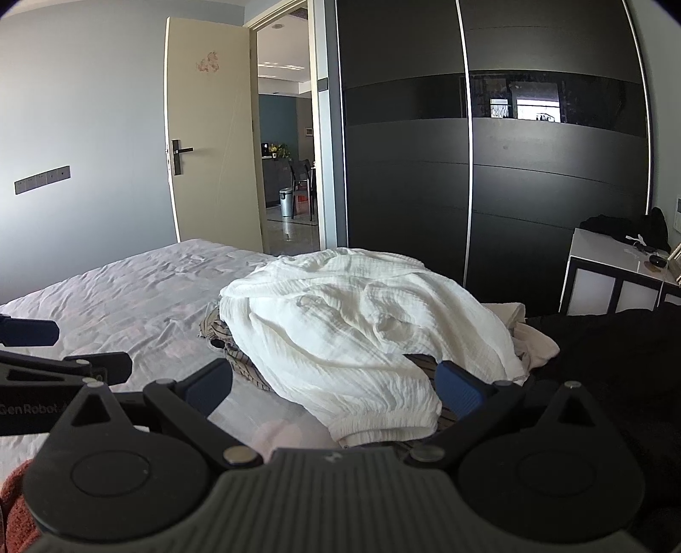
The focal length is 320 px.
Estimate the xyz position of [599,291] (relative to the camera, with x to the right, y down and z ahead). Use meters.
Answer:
(0.608, 0.011, 0.549)

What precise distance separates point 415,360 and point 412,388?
4.6 cm

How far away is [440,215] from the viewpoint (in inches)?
62.25

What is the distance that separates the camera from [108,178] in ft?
5.36

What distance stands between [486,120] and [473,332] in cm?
127.9

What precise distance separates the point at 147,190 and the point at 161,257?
100.2 centimetres

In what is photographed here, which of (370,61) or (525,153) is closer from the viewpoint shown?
(525,153)

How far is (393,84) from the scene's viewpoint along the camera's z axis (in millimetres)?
1505

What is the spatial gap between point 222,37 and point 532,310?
284.4 cm

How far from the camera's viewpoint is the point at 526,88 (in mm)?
1038

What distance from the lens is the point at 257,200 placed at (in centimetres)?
252.5

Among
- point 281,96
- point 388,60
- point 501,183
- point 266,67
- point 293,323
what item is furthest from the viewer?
point 281,96

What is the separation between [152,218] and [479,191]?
2050 millimetres

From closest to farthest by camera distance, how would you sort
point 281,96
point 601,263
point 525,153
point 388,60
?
point 601,263, point 525,153, point 388,60, point 281,96

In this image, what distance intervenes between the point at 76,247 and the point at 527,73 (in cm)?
272.3

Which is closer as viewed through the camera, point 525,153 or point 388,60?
point 525,153

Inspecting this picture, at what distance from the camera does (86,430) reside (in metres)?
0.05

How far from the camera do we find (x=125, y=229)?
5.903 feet

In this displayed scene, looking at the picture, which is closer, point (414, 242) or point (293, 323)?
point (293, 323)

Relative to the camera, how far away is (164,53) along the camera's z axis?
1.58 m

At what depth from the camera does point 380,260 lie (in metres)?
0.51

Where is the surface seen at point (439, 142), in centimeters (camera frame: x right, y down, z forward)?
(52.7, -73.8, 145.0)

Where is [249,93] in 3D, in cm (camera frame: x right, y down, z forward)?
(-70.7, -157.5, 218.2)
